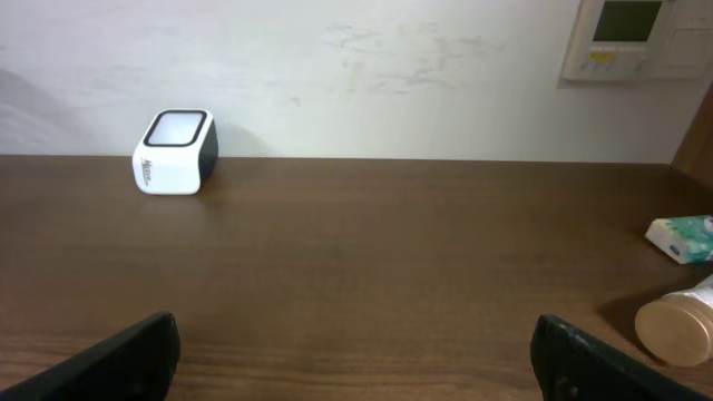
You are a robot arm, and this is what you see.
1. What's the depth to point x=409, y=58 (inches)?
21.5 in
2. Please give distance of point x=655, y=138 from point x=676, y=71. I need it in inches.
4.3 in
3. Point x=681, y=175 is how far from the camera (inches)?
23.6 in
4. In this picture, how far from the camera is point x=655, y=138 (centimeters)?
60.5 cm
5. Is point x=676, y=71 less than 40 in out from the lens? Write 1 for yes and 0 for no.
1
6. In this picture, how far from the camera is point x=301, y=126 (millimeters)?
602 mm
